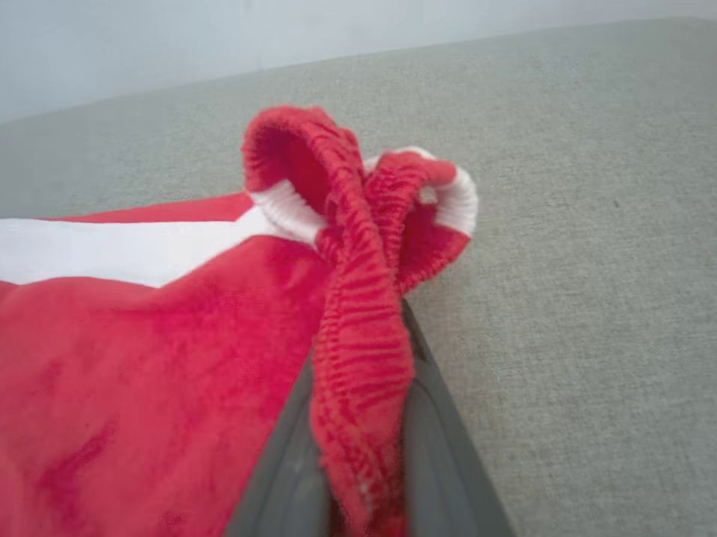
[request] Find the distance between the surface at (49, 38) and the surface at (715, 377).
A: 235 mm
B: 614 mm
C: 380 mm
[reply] B
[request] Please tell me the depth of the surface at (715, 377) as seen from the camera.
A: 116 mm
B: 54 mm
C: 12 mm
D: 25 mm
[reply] A
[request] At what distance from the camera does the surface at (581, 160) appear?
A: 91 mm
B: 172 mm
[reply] B
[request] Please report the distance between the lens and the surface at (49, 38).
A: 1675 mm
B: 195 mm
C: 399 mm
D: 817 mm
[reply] C
